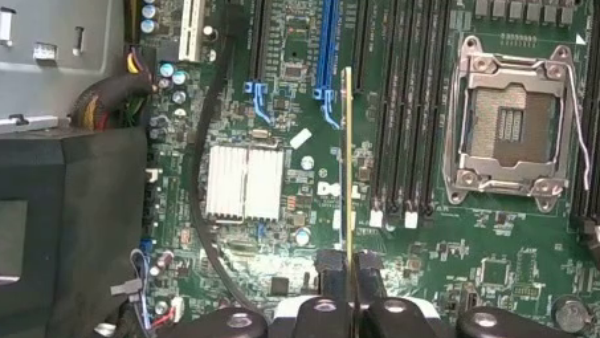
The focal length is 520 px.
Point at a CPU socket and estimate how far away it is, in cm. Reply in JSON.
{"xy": [510, 110], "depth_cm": 31.8}
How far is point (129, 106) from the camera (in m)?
0.29
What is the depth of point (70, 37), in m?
0.25
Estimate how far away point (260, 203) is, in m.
0.32
